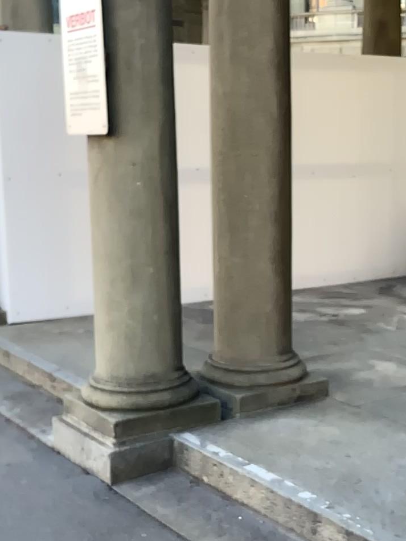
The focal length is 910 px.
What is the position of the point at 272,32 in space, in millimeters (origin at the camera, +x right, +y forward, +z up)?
(341, 4490, 1163)

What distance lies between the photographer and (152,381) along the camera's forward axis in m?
4.36

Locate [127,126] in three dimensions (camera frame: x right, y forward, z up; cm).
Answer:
(-34, 419, 65)

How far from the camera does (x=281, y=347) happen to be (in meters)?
4.71

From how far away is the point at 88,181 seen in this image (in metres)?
4.33

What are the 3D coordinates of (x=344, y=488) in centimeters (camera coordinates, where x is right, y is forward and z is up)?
(56, 354, -86)

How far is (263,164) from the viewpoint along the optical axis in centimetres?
455

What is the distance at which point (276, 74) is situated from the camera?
14.9 feet

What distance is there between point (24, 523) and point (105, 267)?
124 cm

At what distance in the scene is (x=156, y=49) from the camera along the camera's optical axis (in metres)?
4.16

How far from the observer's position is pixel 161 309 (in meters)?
4.34

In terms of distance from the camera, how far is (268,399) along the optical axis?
462 centimetres

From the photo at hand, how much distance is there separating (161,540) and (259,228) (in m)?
1.73

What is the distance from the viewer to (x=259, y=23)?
4464mm
